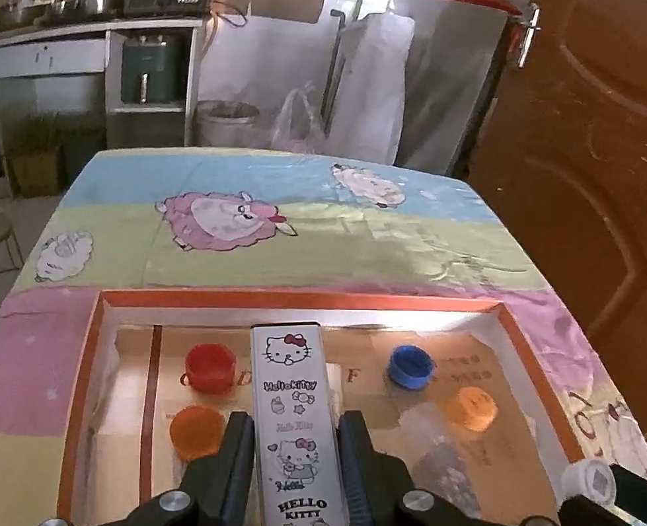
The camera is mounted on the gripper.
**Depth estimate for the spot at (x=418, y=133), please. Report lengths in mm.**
~1517 mm

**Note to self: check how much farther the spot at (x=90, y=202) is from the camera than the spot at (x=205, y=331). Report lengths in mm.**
~107 mm

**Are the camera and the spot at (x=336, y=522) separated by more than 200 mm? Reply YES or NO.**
NO

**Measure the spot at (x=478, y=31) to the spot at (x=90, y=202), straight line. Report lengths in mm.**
~1235 mm

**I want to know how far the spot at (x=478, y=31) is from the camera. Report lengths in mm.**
~1082 mm

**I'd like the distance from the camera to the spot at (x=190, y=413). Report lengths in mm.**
~188 mm

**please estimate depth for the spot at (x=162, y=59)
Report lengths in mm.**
~1349 mm

